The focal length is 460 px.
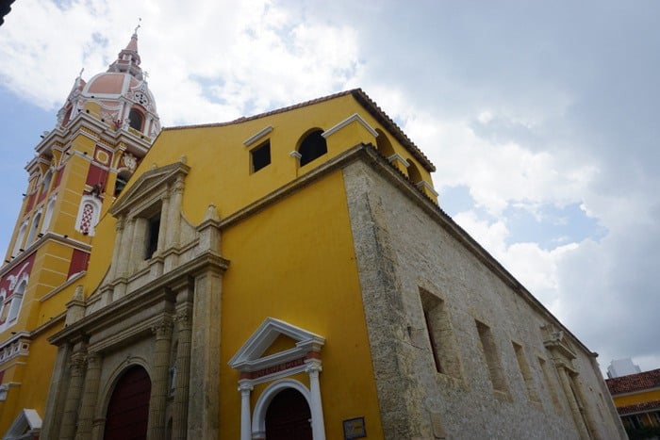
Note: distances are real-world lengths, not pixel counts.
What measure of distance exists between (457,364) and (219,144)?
8358 millimetres

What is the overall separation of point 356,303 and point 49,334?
12470 millimetres

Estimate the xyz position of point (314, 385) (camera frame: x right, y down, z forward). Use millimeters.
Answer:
(-251, 2678, 7359)

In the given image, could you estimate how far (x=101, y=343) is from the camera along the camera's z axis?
12.0 metres

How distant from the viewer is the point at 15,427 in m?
13.4

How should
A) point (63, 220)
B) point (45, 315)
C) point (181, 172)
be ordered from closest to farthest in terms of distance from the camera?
point (181, 172)
point (45, 315)
point (63, 220)

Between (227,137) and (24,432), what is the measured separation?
10.4 metres

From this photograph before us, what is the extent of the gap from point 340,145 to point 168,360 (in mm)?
6085

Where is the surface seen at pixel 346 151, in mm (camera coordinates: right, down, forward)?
(322, -1343, 8898)

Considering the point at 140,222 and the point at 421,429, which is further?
the point at 140,222

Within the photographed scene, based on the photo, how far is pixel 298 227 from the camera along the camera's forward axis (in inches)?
362

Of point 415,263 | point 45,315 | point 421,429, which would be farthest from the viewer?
point 45,315

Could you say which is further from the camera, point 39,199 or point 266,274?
point 39,199

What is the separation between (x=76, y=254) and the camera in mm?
18828

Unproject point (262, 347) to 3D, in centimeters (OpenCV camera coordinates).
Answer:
(-125, 235, 843)

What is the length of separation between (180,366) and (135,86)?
23.2 meters

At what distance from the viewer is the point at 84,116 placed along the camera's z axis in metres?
22.0

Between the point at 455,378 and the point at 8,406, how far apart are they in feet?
46.7

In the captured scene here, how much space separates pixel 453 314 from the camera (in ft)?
31.9

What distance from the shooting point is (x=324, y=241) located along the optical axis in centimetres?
857

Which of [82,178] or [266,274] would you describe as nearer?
[266,274]

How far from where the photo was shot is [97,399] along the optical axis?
11438 millimetres

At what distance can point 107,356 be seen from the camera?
39.4ft
